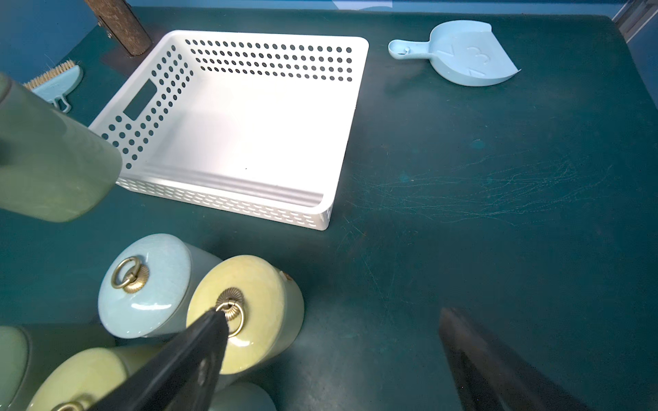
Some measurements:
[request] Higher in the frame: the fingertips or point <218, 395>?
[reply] the fingertips
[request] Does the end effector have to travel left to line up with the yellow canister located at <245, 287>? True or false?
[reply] true
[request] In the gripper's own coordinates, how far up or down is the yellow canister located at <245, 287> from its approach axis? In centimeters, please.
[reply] down by 5.6 cm
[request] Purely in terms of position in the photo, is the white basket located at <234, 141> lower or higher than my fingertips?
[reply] higher
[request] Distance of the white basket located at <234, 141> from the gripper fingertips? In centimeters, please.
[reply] 34.8 cm
